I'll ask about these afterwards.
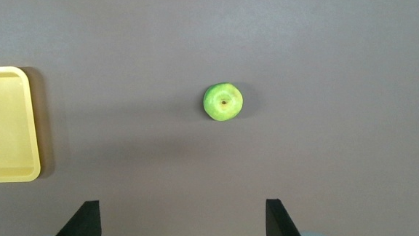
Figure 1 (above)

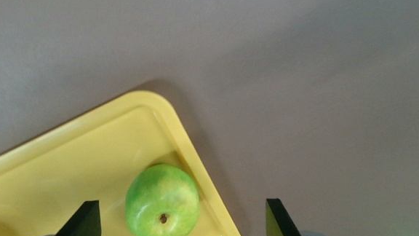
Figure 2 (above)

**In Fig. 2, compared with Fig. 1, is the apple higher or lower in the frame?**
lower

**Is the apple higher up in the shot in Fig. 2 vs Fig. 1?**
no

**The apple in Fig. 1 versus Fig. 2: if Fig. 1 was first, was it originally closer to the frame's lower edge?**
no

